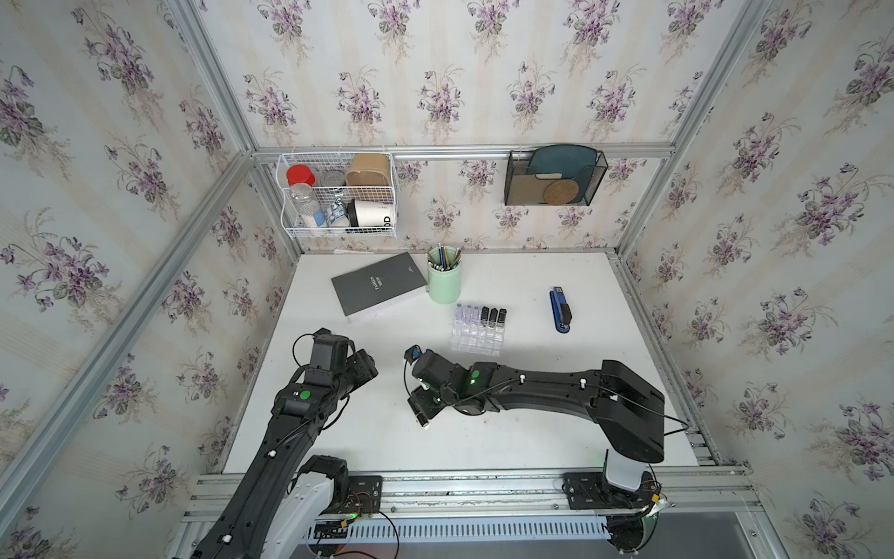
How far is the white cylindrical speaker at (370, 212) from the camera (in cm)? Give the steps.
Actual span ≈ 12.6 cm
Opposite edges: (346, 212), (393, 212)
Apparent span = 393 − 346 = 47 px
Focal length ≈ 340 px
Distance from the camera = focal length × actual span ÷ apparent span = 340 × 12.6 ÷ 47 = 91.1 cm
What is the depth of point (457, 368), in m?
0.645
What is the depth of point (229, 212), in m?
0.898
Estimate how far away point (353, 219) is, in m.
0.929
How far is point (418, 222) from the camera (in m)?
1.194
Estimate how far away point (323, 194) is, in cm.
94.6
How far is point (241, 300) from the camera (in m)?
0.944
